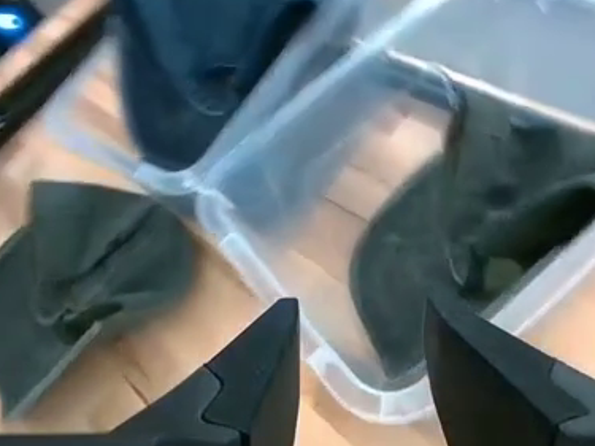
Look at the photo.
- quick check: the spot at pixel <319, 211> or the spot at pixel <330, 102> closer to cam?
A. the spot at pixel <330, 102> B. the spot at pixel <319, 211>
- A. the spot at pixel <330, 102>
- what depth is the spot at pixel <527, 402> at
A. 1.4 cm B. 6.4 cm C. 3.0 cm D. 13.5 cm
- B. 6.4 cm
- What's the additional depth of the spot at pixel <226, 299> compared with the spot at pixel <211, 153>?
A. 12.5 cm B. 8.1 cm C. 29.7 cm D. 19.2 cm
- A. 12.5 cm
